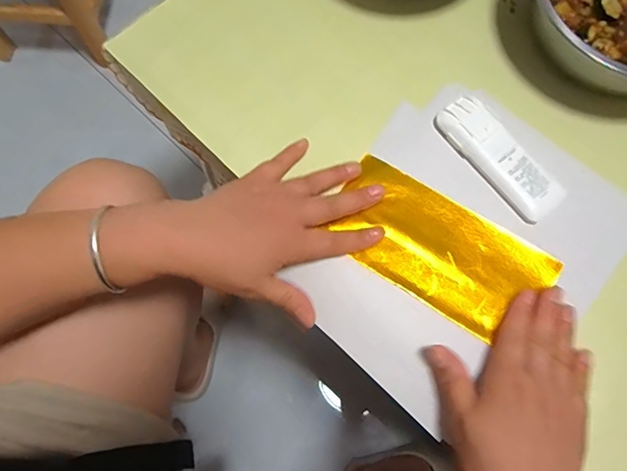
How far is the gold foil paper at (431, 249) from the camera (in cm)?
38.4
